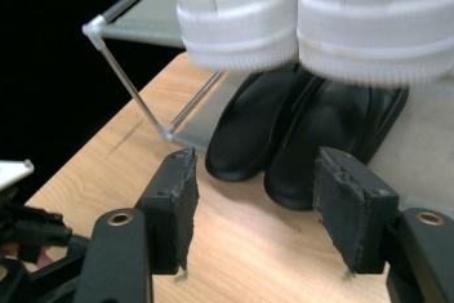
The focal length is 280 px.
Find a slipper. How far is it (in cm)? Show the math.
Location: (347, 114)
Edge pixels: (295, 118), (368, 161)
Apparent span = sqrt((368 - 295)^2 + (161 - 118)^2) = 85 px
True span: about 9.9 cm
Distance = focal length * true span / apparent span = 280 * 9.9 / 85 = 32.6 cm
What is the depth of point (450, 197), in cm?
28.9
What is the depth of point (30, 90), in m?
0.845
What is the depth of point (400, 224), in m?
0.068
